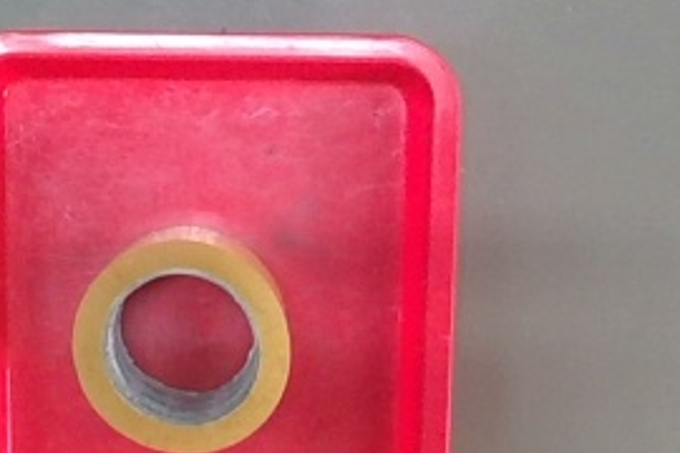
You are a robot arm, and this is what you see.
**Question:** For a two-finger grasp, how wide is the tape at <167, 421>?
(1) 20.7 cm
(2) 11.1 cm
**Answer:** 2

